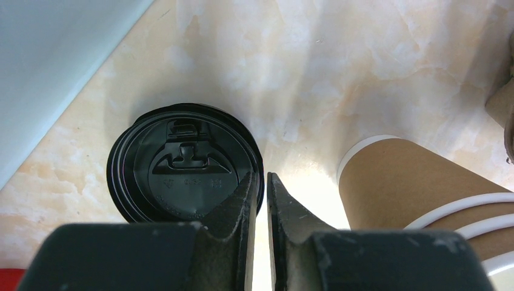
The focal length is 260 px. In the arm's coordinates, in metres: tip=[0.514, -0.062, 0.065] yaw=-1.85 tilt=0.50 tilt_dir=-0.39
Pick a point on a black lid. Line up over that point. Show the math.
Black lid: pixel (184, 154)
Where the gripper would land: (259, 166)
Gap right in the image ≈ -0.047 m
Gap up in the image ≈ 0.008 m
Image right, in the arm's axes = (cos(yaw), sin(yaw)) = (cos(-1.85), sin(-1.85)) = (-0.276, -0.961)
Image up, in the arm's axes = (-sin(yaw), cos(yaw)) = (0.961, -0.276)
Move = gap right × image right + gap up × image up = -0.047 × (-0.276, -0.961) + 0.008 × (0.961, -0.276) = (0.021, 0.043) m
Target = tip + move = (0.514, -0.062) + (0.021, 0.043) = (0.535, -0.019) m
Length of the move = √(0.021² + 0.043²) = 0.048 m
Already lined up (within 0.02 m)? 0.048 ≥ 0.02, so no
